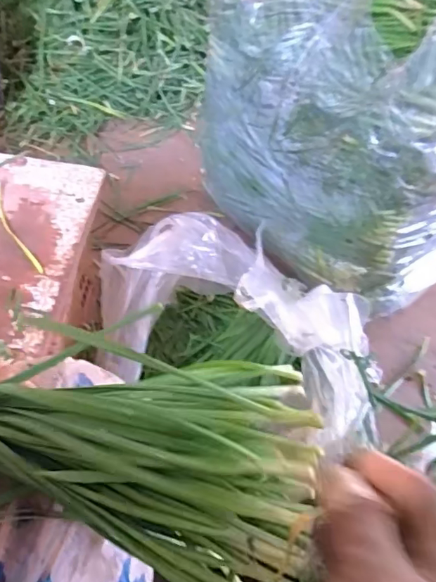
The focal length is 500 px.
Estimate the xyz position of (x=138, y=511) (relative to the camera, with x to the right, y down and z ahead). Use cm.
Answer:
(-5.1, 13.7, 29.9)

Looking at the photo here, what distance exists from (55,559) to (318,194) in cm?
68.5

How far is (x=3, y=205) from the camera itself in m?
0.751

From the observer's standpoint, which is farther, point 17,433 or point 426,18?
point 426,18

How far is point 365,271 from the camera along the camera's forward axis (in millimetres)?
921

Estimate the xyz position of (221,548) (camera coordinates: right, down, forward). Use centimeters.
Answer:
(0.0, 15.3, 29.3)

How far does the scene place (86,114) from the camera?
127.3 cm

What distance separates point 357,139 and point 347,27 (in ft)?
0.502

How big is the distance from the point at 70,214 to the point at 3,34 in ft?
3.087

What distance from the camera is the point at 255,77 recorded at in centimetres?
84.9

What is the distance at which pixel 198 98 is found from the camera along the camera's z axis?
1.385 m

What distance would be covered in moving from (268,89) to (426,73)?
23.5cm

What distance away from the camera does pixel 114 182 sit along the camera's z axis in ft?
3.904

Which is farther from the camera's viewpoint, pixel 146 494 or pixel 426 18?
pixel 426 18

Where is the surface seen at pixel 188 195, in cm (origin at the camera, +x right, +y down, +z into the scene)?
(-8.1, -21.8, 118.3)

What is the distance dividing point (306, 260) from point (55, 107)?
768mm

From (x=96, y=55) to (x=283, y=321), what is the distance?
93.0cm

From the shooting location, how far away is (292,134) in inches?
33.25

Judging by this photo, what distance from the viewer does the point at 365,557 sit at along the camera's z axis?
23.1 centimetres

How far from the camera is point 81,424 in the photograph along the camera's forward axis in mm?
304

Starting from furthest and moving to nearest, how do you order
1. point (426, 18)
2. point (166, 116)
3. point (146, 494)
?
point (166, 116) > point (426, 18) > point (146, 494)

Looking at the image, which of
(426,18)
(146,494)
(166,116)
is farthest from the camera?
(166,116)
